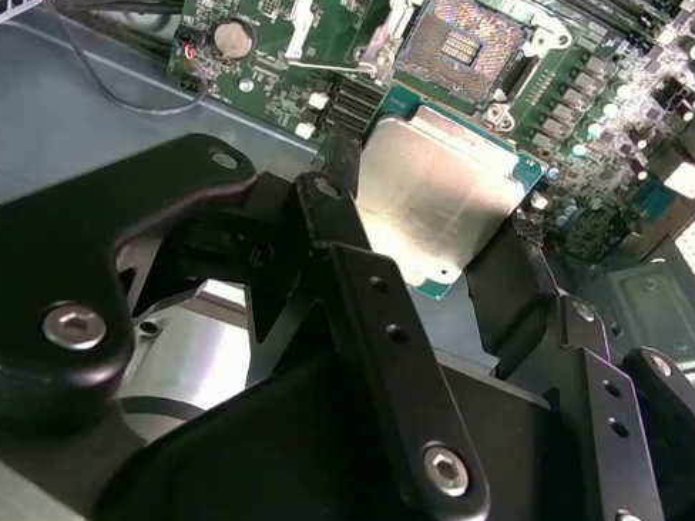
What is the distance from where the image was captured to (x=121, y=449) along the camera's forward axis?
65 millimetres

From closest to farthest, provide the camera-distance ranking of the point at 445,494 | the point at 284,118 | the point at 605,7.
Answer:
the point at 445,494 < the point at 605,7 < the point at 284,118

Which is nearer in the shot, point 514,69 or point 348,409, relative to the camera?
point 348,409

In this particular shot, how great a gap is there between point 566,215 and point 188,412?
28.1 cm

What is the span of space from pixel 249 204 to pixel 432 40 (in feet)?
0.733

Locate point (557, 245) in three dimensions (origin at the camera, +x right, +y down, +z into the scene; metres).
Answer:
(0.141, -0.010, 0.369)

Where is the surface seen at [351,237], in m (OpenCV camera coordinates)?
(0.001, -0.004, 0.102)

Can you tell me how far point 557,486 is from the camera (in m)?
0.079

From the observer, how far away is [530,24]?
285mm

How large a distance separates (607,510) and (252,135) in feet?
0.947

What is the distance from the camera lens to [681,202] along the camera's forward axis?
1.060ft

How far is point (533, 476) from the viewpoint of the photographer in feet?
0.258

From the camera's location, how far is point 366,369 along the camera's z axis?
74mm

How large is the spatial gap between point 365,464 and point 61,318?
3.9cm

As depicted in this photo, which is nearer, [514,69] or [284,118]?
[514,69]

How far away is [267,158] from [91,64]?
0.105m

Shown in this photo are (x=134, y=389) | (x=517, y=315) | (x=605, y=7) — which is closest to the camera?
(x=517, y=315)

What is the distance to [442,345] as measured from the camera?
26.4 centimetres

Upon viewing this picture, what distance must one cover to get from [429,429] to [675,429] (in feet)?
0.195

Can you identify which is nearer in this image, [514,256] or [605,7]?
[514,256]

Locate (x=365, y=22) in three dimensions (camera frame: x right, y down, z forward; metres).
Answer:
(0.010, -0.128, 0.294)

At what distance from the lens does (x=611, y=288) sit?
0.322 metres

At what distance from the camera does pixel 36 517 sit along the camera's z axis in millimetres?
60
